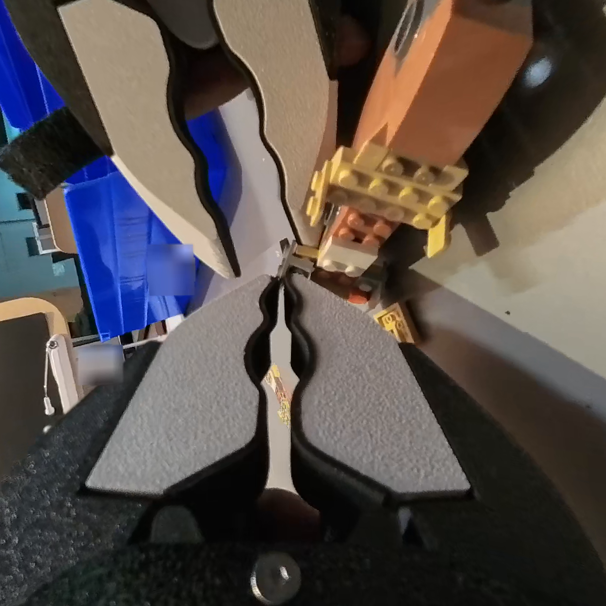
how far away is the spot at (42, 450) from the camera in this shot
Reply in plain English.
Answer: Relative to the camera, the spot at (42, 450) sits at a depth of 6.6 cm.
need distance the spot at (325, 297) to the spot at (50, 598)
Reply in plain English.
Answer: The actual distance between the spot at (325, 297) and the spot at (50, 598) is close to 8.5 cm.
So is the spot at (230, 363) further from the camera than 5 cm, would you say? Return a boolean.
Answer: true
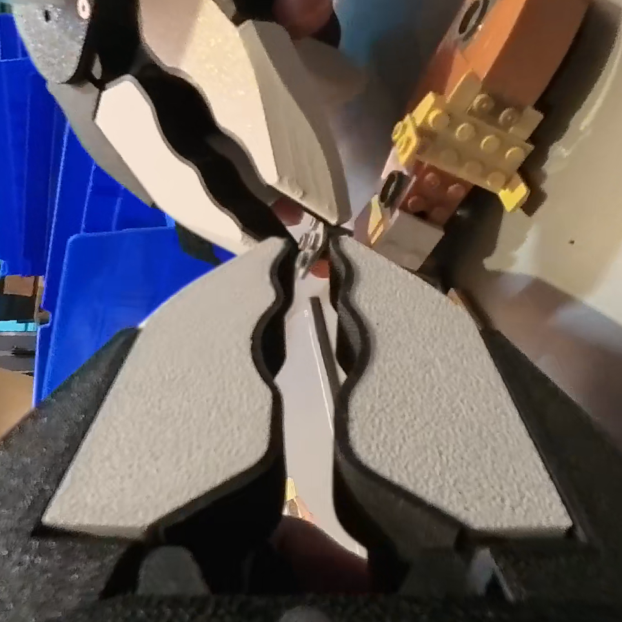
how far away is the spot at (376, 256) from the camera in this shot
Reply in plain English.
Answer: Relative to the camera, the spot at (376, 256) sits at a depth of 11.5 cm.
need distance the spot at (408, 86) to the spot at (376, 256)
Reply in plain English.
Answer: The actual distance between the spot at (408, 86) and the spot at (376, 256) is close to 11.2 cm.
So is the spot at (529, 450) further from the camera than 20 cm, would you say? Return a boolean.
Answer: false
